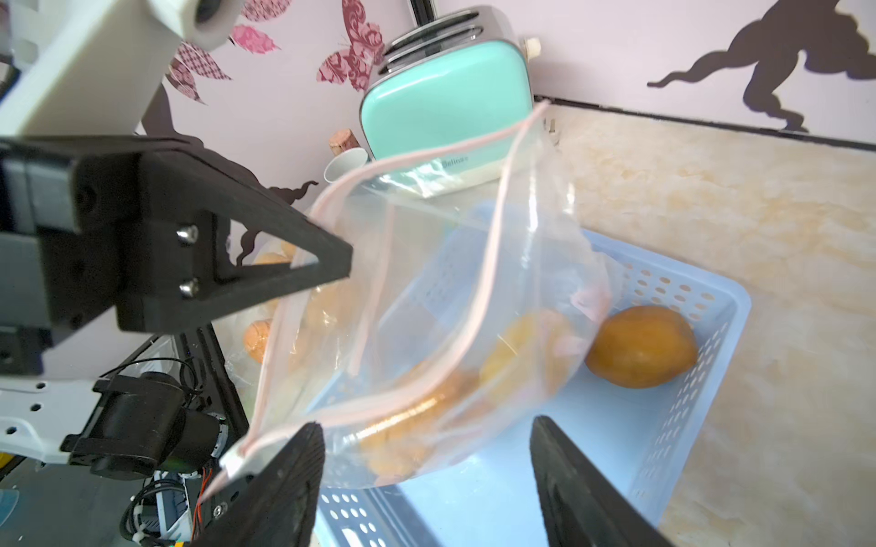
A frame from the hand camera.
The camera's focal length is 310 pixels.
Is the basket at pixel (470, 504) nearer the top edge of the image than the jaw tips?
No.
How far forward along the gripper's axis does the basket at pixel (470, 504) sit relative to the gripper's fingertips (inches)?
Roughly 3.9 in ahead of the tips.
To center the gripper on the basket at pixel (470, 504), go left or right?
For the basket at pixel (470, 504), it's right.
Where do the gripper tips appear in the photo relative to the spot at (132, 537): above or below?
In the photo, the gripper tips are above the spot at (132, 537).
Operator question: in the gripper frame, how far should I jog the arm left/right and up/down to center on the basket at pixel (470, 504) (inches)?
The gripper should go 1.5 in to the right and 8.8 in down.
